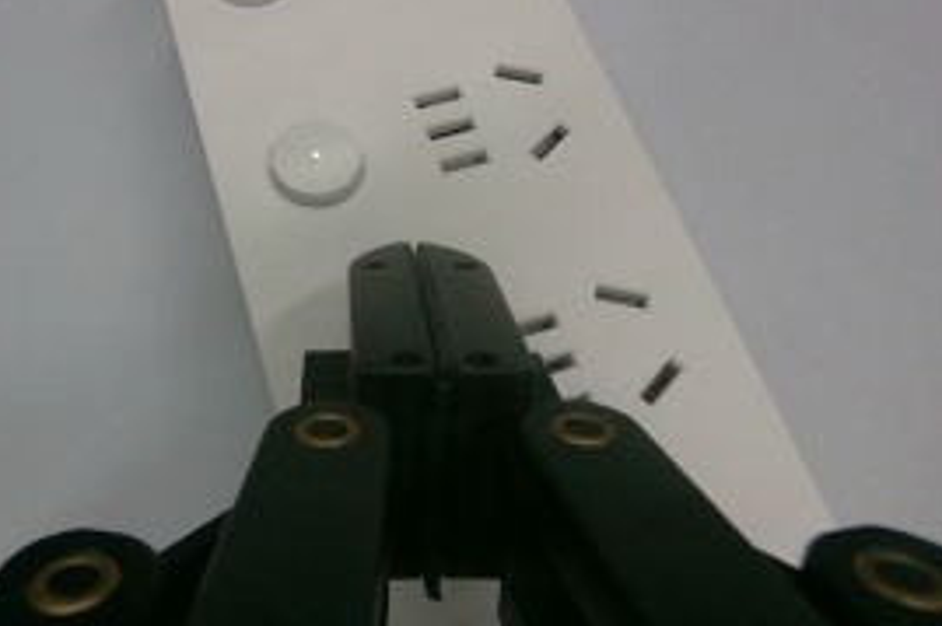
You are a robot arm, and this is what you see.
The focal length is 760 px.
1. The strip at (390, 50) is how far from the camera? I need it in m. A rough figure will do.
around 0.13 m
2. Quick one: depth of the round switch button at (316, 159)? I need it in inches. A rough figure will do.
around 5 in
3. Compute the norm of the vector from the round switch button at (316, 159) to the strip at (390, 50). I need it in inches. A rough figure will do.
around 1 in
